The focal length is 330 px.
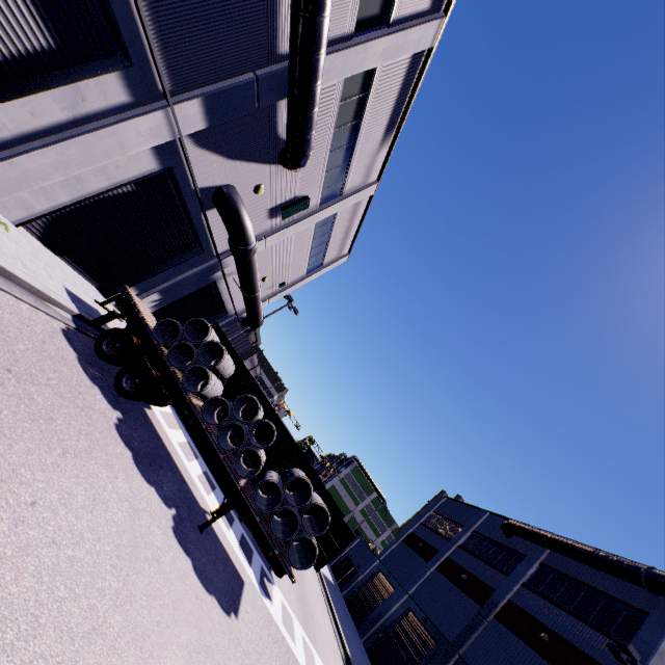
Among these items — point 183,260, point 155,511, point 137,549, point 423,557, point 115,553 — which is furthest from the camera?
point 423,557

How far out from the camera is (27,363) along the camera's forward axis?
616 centimetres

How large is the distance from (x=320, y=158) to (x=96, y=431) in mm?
12863

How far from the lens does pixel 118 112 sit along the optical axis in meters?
8.11

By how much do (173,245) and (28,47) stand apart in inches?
302

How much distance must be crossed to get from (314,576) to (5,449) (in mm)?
26596

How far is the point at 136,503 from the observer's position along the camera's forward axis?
269 inches

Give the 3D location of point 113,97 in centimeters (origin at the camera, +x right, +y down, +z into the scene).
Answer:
(-511, -550, 777)

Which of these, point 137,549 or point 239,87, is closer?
point 137,549

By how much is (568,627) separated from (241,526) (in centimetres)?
1812

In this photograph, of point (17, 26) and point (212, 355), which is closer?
point (17, 26)

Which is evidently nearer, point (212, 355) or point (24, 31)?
point (24, 31)

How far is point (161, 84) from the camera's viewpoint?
8.06 meters

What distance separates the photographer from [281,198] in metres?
15.1

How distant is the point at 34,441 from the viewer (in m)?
5.09

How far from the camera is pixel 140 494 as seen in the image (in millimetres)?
7246

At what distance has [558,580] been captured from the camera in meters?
20.3

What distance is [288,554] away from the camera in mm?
9023

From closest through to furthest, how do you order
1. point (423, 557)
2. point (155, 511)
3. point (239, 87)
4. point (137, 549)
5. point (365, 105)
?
point (137, 549) → point (155, 511) → point (239, 87) → point (365, 105) → point (423, 557)

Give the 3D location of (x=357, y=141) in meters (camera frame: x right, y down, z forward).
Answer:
(1.14, -8.56, 14.92)

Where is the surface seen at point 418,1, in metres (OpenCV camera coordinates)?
(2.72, -10.50, 10.55)

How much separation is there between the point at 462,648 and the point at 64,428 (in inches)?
1004

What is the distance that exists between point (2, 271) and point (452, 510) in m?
39.2
